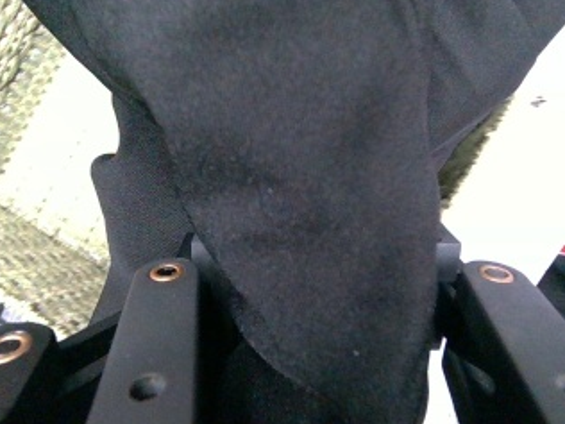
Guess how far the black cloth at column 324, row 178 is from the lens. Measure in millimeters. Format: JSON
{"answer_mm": 68}
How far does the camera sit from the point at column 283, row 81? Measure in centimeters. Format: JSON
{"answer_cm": 7}
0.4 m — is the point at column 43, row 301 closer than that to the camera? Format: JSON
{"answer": true}
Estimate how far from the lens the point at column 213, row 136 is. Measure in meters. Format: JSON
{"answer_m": 0.07}
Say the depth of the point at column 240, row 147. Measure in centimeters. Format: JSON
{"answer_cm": 7}
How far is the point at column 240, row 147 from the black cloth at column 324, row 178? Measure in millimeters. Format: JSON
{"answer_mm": 16}
